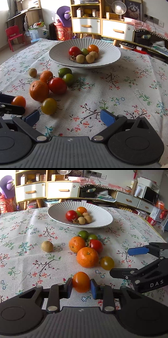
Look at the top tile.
width of the yellow-green tomato at [49, 106]: 1.1 inches
Distance (the red chair at [14, 35], the white ribbed plate at [109, 54]): 82.1 inches
